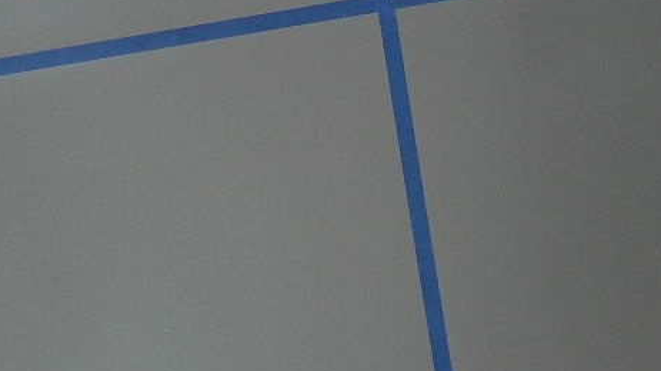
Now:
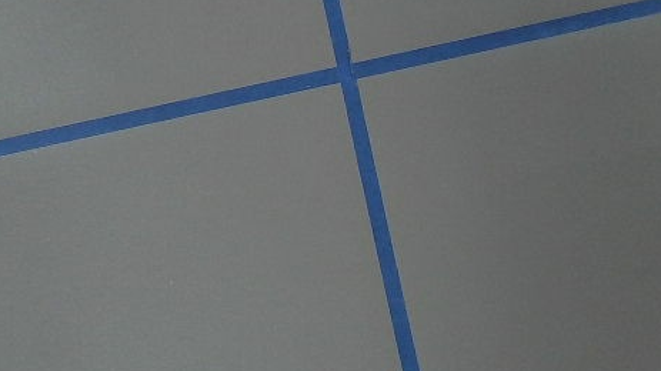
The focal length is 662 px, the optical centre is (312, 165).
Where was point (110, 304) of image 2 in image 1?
[123, 236]
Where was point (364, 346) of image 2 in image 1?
[388, 291]
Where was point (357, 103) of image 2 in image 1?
[394, 35]
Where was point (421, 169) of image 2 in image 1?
[459, 109]
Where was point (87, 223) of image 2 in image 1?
[102, 149]
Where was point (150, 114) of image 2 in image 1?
[173, 37]
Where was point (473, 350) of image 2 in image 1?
[502, 301]
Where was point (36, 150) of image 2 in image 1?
[50, 69]
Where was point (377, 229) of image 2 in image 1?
[408, 170]
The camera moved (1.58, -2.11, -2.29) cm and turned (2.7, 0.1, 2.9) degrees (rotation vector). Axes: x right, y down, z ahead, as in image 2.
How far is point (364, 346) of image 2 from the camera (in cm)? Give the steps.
Same point in image 1: (388, 291)
Lens distortion: small
With the camera's turn undone = (388, 291) rotated by (-2.7, -0.1, -2.9) degrees = (395, 320)
Disparity in x = 395 − 364 = 31 px
Pixels from centre = 395 − 312 = 83 px
Depth = (focal length × move right − pixels from centre × move ahead) / disparity = (662 × 1.58 − 83 × (-2.29)) / 31 = (1045.96 − (-190.07)) / 31 = 1236.03 / 31 = 39.9 cm
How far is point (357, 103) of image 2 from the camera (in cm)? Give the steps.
Same point in image 1: (394, 35)
Lens distortion: small
With the camera's turn undone = (394, 35) rotated by (-2.7, -0.1, -2.9) degrees = (386, 63)
Disparity in y = 63 − 103 = -40 px
Pixels from centre = 63 − 165 = -102 px
Depth = (focal length × move down − pixels from centre × move ahead) / disparity = (662 × (-2.11) − (-102) × (-2.29)) / (-40) = (-1396.82 − 233.58) / (-40) = -1630.4 / (-40) = 40.8 cm
